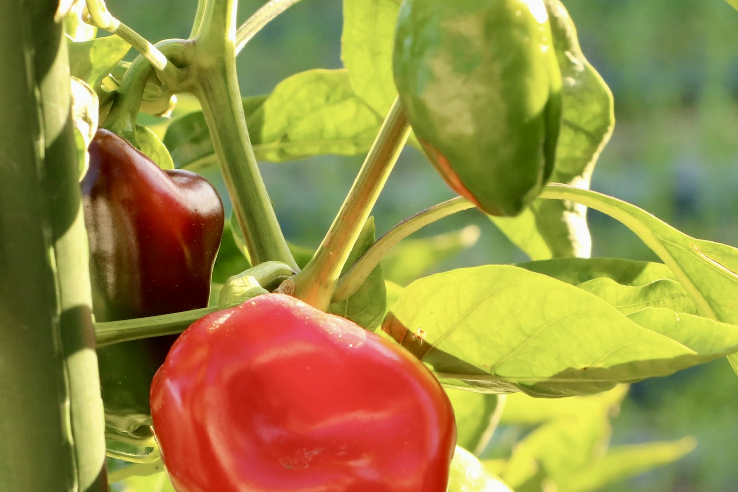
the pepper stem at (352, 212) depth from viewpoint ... 19.6 inches.
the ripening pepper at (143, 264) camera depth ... 20.6 inches.
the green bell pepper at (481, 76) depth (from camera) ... 16.8 inches.
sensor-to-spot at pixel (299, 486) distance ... 18.6 inches.
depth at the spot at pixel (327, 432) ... 18.7 inches.
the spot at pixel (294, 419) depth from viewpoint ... 18.8 inches.
